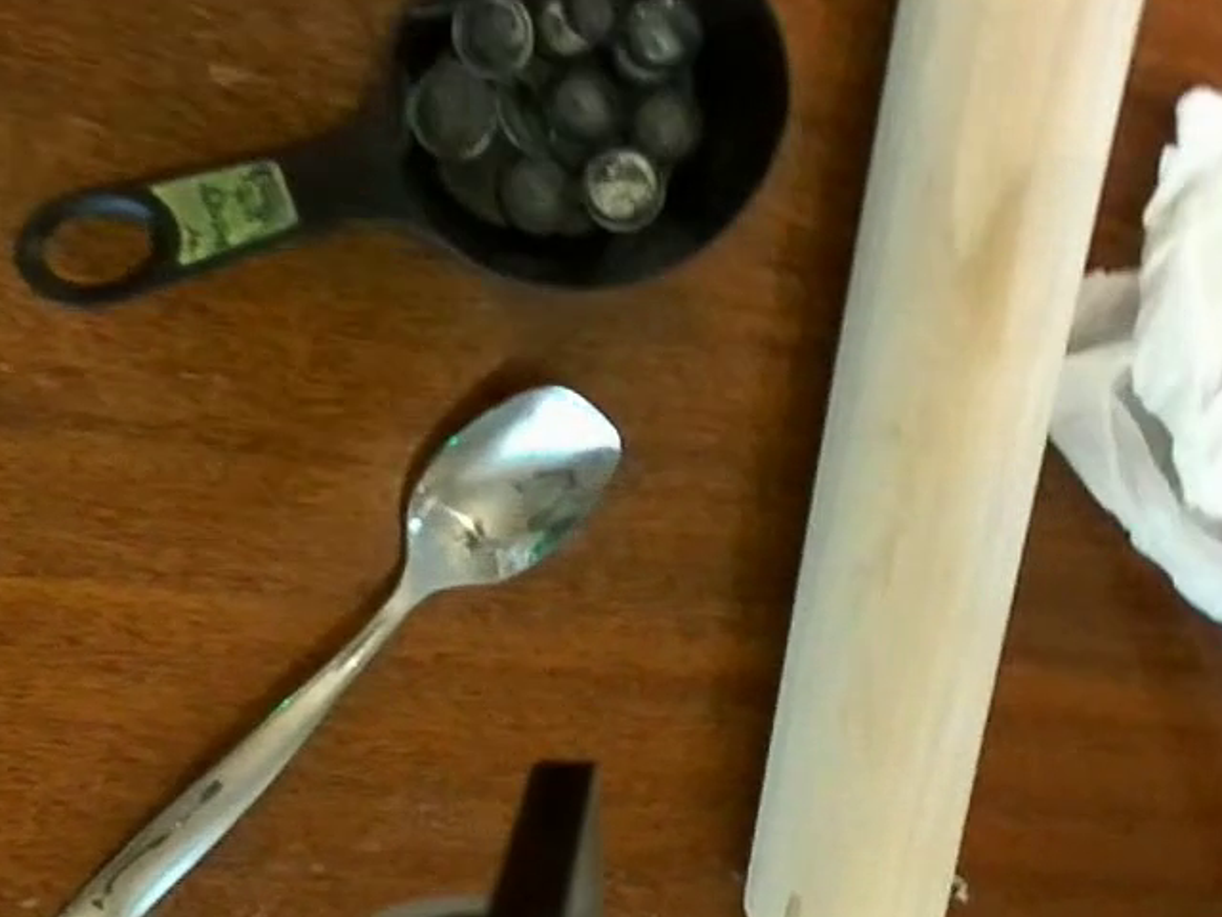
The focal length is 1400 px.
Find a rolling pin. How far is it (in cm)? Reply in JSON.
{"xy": [1005, 81], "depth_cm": 32.1}
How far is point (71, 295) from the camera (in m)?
0.297
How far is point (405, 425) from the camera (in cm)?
35.8
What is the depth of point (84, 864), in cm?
36.8
